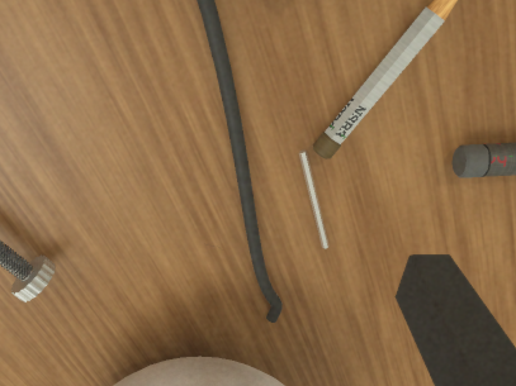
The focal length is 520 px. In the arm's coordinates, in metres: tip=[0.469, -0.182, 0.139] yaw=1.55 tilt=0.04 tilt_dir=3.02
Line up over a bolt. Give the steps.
Bolt: pixel (24, 271)
Going straight down, the gripper lands at: (187, 87)
Gap right in the picture ≈ -0.080 m
Gap up in the picture ≈ -0.085 m
Picture right, in the arm's axes = (cos(yaw), sin(yaw)) = (cos(1.55), sin(1.55)) = (0.021, 1.000)
Picture up, in the arm's axes = (-sin(yaw), cos(yaw)) = (-1.000, 0.021)
Move = gap right * picture right + gap up * picture up = -0.080 * (0.021, 1.000) + (-0.085) * (-1.000, 0.021) = (0.083, -0.082) m
Target = tip + move = (0.469, -0.182) + (0.083, -0.082) = (0.552, -0.264) m
Distance to move = sqrt(0.083^2 + (-0.082)^2) = 0.117 m
Lined up already (within 0.02 m)? 0.117 >= 0.02, so no
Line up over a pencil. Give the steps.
Pencil: pixel (392, 66)
Going straight down, the gripper lands at: (187, 87)
Gap right in the picture ≈ 0.079 m
Gap up in the picture ≈ 0.011 m
Picture right, in the arm's axes = (cos(yaw), sin(yaw)) = (cos(1.55), sin(1.55)) = (0.021, 1.000)
Picture up, in the arm's axes = (-sin(yaw), cos(yaw)) = (-1.000, 0.021)
Move = gap right * picture right + gap up * picture up = 0.079 * (0.021, 1.000) + 0.011 * (-1.000, 0.021) = (-0.009, 0.079) m
Target = tip + move = (0.469, -0.182) + (-0.009, 0.079) = (0.460, -0.103) m
Distance to move = sqrt((-0.009)^2 + 0.079^2) = 0.080 m
Lined up already (within 0.02 m)? 0.080 >= 0.02, so no
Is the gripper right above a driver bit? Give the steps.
Driver bit: pixel (313, 198)
Going straight down, the gripper lands at: (187, 87)
Gap right in the picture ≈ 0.058 m
Gap up in the picture ≈ -0.052 m
Picture right, in the arm's axes = (cos(yaw), sin(yaw)) = (cos(1.55), sin(1.55)) = (0.021, 1.000)
Picture up, in the arm's axes = (-sin(yaw), cos(yaw)) = (-1.000, 0.021)
Move = gap right * picture right + gap up * picture up = 0.058 * (0.021, 1.000) + (-0.052) * (-1.000, 0.021) = (0.053, 0.057) m
Target = tip + move = (0.469, -0.182) + (0.053, 0.057) = (0.522, -0.125) m
Distance to move = sqrt(0.053^2 + 0.057^2) = 0.078 m
Lined up (within 0.02 m)? 0.078 >= 0.02, so no
